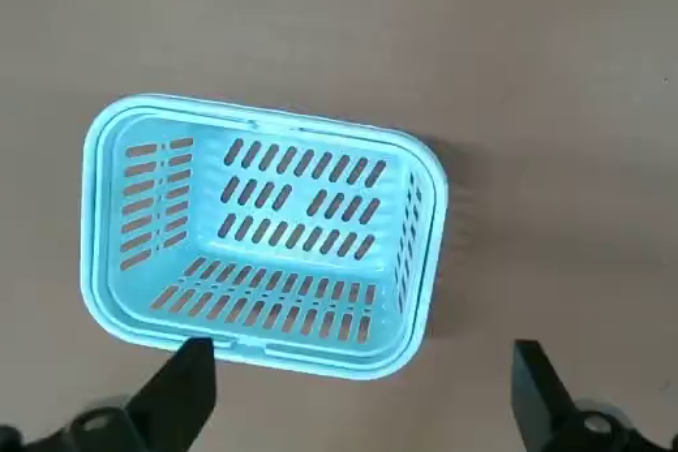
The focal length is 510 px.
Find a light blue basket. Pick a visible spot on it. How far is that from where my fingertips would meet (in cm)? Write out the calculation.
Where the fingertips would meet: pixel (366, 348), depth ≈ 15.6 cm
Light blue basket: pixel (277, 235), depth ≈ 63.5 cm
Ahead = object depth - fingertip depth = 63.5 - 15.6 = 47.9 cm
Right of the fingertips ≈ -13.8 cm
Down from the fingertips ≈ 1.3 cm
Total distance = sqrt(ahead^2 + right^2 + down^2) = sqrt(47.9^2 + (-13.8)^2 + 1.3^2) = 49.9 cm
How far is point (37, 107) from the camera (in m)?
0.61
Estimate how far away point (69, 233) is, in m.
0.64
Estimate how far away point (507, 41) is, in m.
0.58
